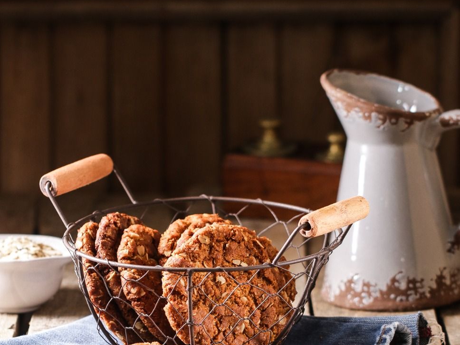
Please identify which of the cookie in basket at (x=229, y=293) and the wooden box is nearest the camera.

the cookie in basket

